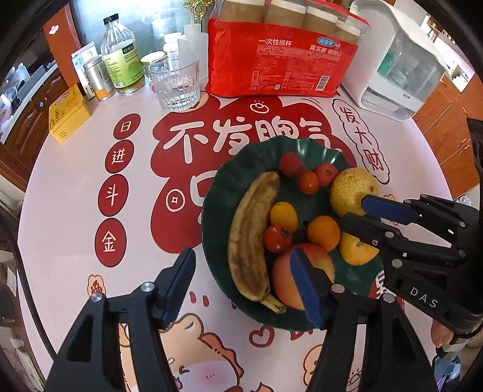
Distance (the dark green plate seen at (229,187), the browned banana seen at (251,235))	6 centimeters
the small tomato width	3 centimeters
the small tomato distance from lens	16 centimeters
the dark green plate distance from lens	21 centimeters
